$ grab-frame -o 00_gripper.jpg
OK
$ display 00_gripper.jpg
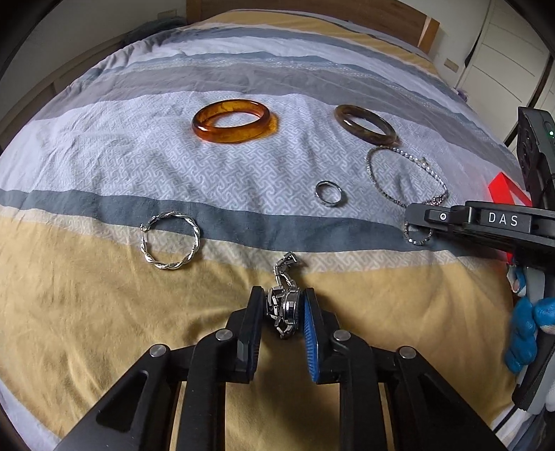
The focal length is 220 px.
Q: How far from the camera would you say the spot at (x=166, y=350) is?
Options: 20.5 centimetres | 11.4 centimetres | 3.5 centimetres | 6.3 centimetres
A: 6.3 centimetres
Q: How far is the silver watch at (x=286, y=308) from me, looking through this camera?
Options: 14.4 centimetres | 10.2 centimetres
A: 10.2 centimetres
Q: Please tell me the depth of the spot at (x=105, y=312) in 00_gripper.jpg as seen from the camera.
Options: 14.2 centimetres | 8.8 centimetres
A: 8.8 centimetres
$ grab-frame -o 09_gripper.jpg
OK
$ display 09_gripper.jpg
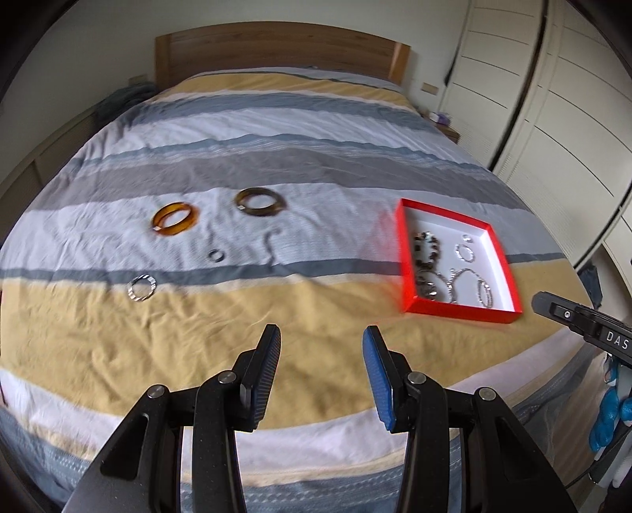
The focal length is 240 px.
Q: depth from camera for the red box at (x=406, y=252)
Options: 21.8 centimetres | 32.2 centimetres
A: 32.2 centimetres
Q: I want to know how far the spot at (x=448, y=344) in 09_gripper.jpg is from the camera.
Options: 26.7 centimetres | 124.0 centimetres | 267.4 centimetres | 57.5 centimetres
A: 26.7 centimetres
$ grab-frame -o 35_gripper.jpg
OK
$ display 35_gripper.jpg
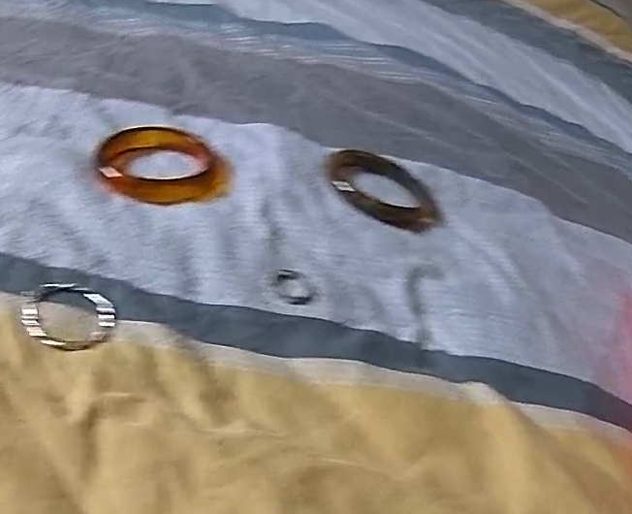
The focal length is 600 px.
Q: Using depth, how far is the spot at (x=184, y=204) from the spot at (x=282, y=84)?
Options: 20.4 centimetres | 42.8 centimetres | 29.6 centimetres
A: 20.4 centimetres
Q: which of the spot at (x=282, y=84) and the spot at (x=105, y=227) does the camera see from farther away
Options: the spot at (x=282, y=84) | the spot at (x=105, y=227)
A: the spot at (x=282, y=84)
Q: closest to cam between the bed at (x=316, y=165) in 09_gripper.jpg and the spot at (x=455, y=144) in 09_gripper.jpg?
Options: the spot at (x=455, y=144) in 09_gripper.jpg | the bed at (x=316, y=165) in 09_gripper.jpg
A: the bed at (x=316, y=165) in 09_gripper.jpg
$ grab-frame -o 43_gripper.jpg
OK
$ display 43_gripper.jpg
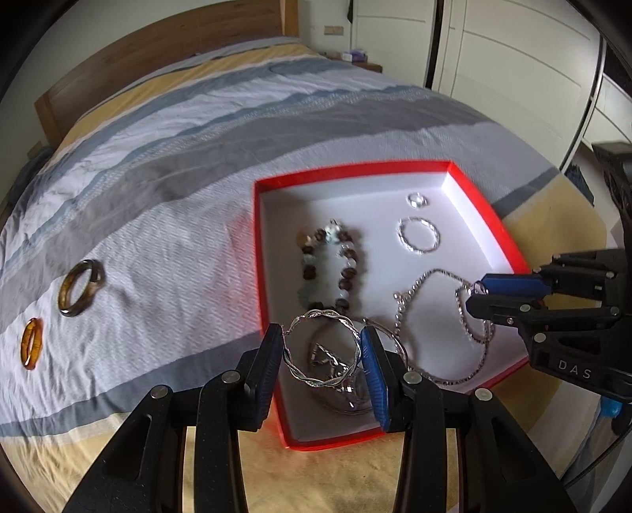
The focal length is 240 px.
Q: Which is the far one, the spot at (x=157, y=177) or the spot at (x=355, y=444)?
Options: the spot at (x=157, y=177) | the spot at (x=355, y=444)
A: the spot at (x=157, y=177)
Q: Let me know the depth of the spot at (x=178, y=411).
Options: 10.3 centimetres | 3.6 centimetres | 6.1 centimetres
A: 6.1 centimetres
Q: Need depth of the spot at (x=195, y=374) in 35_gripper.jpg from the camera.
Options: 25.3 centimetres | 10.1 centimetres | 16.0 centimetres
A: 25.3 centimetres
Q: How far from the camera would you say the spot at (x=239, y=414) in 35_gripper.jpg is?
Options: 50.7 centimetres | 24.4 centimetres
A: 24.4 centimetres
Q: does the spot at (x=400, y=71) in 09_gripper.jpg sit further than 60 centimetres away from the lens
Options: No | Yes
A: Yes
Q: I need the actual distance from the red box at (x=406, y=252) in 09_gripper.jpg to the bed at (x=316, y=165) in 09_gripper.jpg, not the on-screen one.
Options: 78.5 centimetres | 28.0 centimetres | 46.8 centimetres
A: 28.0 centimetres
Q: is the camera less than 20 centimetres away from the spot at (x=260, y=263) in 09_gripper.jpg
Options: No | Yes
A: No
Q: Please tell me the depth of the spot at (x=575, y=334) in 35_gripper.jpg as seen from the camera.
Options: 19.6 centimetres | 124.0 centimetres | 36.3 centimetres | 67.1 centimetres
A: 36.3 centimetres
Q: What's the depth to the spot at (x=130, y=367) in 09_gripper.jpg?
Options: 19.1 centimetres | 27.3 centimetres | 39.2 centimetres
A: 19.1 centimetres
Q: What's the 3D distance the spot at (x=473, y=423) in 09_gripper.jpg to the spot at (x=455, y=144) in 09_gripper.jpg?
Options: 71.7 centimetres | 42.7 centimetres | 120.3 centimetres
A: 120.3 centimetres
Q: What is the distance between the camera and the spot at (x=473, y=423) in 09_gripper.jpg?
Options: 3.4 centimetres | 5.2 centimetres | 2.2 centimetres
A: 5.2 centimetres
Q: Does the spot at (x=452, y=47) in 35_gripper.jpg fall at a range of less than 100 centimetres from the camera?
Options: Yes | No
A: Yes
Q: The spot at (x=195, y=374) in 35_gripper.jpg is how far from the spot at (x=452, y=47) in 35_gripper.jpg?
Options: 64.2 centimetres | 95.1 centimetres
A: 64.2 centimetres
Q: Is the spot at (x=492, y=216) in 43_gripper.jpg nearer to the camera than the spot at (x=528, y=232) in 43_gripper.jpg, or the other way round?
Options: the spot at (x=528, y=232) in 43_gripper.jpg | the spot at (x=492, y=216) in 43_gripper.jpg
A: the spot at (x=492, y=216) in 43_gripper.jpg
